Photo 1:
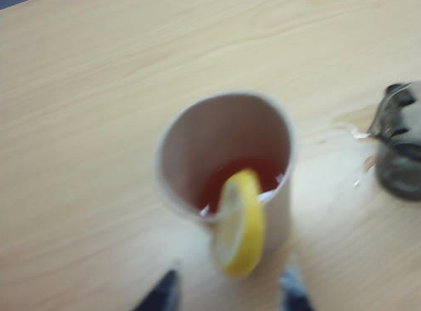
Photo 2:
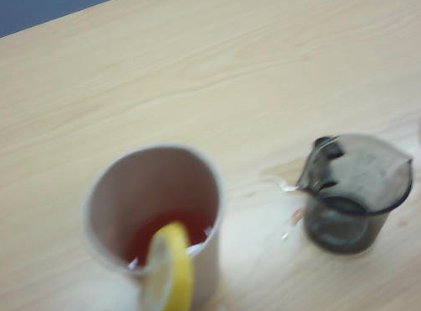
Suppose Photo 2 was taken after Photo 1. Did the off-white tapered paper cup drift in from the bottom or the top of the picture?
the top

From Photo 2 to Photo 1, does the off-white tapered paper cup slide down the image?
no

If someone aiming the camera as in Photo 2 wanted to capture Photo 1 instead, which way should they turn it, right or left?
left

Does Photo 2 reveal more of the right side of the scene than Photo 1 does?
yes

